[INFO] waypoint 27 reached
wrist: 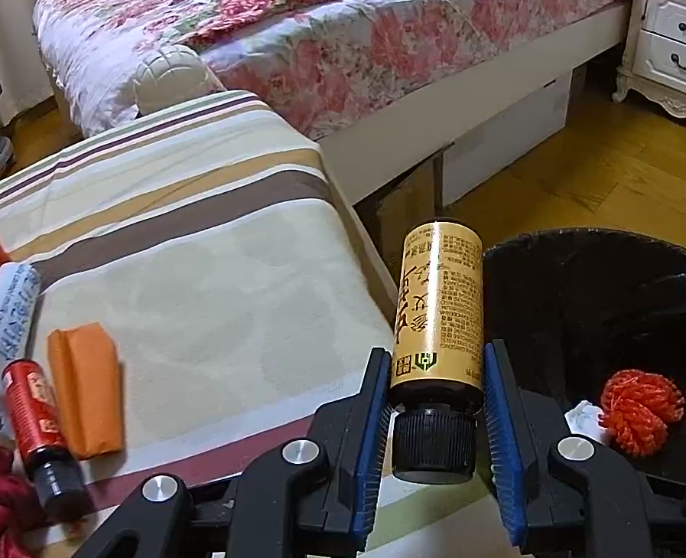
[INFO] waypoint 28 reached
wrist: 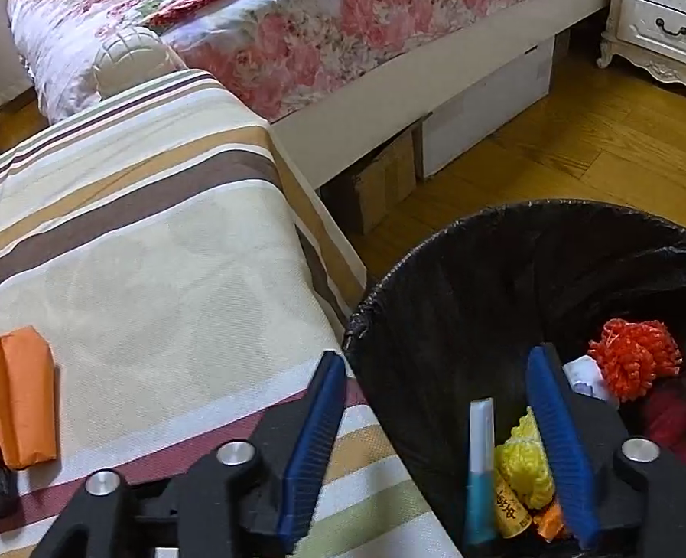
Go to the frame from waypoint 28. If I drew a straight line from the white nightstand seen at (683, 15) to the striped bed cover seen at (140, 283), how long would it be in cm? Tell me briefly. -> They're about 170.7 cm apart.
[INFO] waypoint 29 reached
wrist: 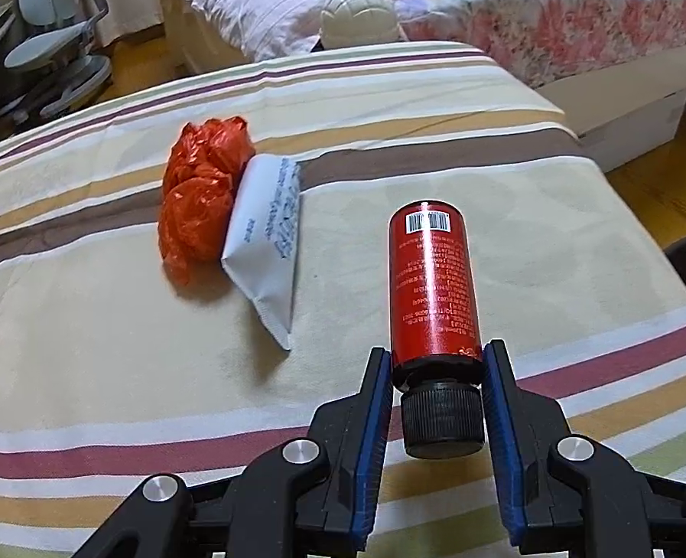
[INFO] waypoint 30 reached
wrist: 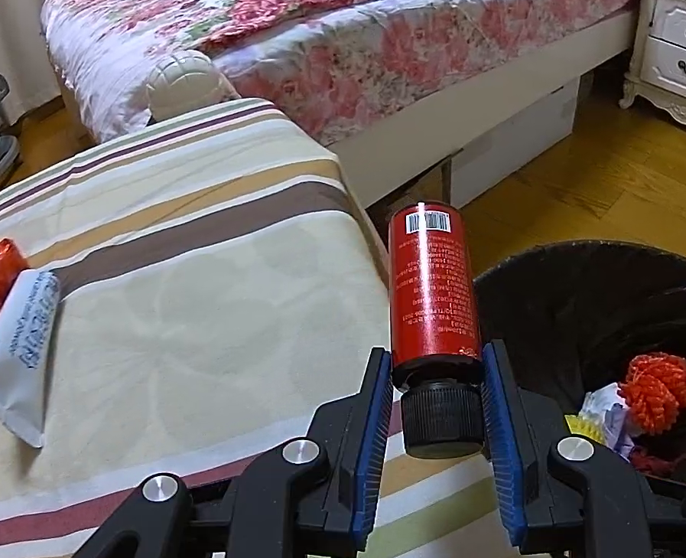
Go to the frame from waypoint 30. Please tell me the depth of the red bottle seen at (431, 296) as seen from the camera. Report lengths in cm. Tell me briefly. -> It's roughly 11.6 cm from the lens.
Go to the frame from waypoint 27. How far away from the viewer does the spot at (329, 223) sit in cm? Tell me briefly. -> Its depth is about 24.0 cm.
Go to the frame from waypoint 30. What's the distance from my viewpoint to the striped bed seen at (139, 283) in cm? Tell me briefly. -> Somewhere near 23.1 cm.
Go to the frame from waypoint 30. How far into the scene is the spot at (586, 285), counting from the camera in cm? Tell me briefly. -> The spot at (586, 285) sits about 31.2 cm away.
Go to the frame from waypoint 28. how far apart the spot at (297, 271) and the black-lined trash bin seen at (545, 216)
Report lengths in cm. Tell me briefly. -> Straight line: 17.7 cm.
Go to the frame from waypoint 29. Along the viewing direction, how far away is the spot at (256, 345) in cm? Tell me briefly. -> That's 17.6 cm.
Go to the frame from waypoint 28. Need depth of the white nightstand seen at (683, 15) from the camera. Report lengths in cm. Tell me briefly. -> The camera is 106.3 cm from the white nightstand seen at (683, 15).
